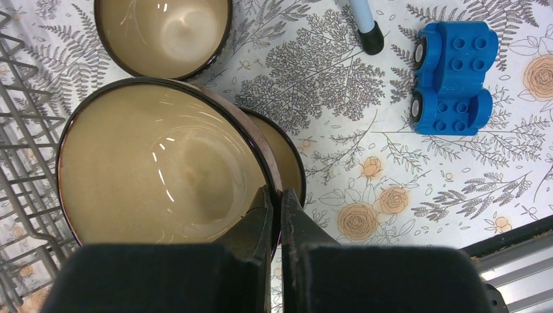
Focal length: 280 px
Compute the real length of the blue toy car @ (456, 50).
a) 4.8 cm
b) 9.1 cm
b)
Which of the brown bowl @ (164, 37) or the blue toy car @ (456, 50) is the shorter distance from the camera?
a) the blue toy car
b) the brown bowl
a)
